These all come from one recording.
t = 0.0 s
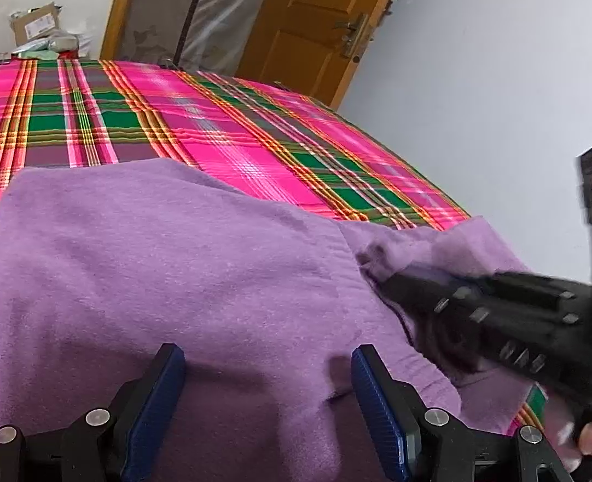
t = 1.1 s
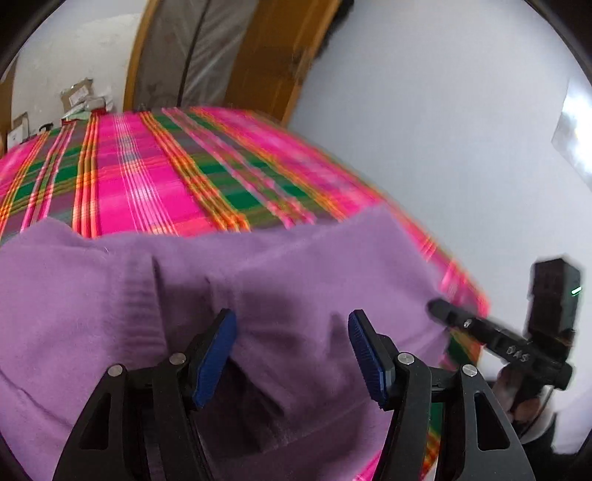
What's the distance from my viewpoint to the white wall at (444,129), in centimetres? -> 67
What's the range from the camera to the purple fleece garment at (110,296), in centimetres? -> 9
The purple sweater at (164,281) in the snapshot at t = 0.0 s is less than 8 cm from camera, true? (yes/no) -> No.
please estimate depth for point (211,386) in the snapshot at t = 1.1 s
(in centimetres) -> 8
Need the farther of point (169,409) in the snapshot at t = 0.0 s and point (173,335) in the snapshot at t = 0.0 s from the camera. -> point (173,335) in the snapshot at t = 0.0 s
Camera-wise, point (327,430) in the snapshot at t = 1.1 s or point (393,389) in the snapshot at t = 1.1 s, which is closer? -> point (393,389) in the snapshot at t = 1.1 s
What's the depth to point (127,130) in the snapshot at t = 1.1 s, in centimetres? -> 29
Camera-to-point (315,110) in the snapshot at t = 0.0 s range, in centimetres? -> 64
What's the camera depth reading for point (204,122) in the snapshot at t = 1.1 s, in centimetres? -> 40
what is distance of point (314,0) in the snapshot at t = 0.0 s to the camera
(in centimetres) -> 123
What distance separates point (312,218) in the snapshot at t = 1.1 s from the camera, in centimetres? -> 25
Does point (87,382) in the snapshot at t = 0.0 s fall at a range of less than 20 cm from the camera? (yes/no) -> Yes.
